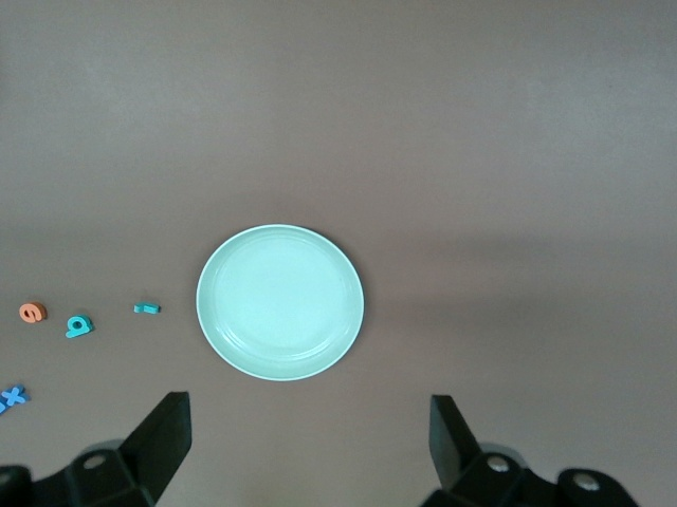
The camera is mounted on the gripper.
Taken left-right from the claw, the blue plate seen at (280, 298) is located 6.0 centimeters left.
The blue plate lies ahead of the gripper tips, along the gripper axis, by 34.0 centimeters.
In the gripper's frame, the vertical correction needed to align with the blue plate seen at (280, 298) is 3.3 centimeters down.
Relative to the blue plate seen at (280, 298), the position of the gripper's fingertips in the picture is lower.
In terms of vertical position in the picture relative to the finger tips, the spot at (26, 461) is further down.
